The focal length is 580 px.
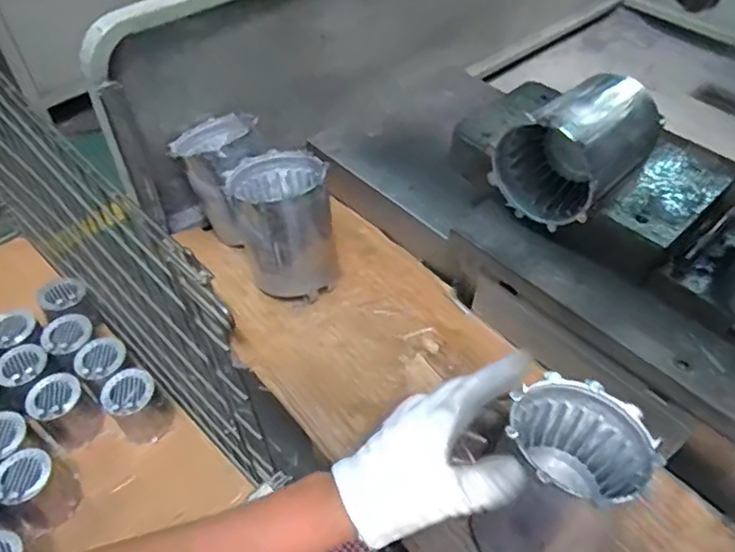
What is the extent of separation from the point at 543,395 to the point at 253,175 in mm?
344

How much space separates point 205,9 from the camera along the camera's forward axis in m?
0.553

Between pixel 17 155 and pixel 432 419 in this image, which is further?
pixel 17 155

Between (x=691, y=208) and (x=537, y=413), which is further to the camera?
(x=691, y=208)

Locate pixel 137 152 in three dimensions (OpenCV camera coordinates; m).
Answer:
(-0.234, -0.126, 0.594)

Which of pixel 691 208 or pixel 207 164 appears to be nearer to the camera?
pixel 691 208

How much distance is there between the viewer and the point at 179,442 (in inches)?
41.04

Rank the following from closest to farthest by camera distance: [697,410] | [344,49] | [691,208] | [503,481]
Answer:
[503,481] < [697,410] < [691,208] < [344,49]

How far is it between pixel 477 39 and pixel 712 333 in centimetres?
59.9

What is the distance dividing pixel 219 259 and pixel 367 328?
0.565 ft

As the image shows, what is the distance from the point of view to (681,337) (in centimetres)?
44.2

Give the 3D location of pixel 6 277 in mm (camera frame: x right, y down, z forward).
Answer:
(-861, 3, 1392)

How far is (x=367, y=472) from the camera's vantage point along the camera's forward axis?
1.283 feet

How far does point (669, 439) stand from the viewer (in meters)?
0.447

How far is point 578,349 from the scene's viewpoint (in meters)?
0.487

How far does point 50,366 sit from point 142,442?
20.9 centimetres

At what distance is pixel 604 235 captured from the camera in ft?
1.872

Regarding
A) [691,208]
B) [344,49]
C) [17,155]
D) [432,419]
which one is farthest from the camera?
[17,155]

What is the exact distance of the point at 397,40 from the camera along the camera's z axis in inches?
31.74

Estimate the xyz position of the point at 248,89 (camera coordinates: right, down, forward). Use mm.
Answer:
(-146, -228, 714)

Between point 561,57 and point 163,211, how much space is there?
2.426 feet

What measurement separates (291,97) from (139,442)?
66.7 centimetres

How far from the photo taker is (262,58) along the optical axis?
68.3 centimetres
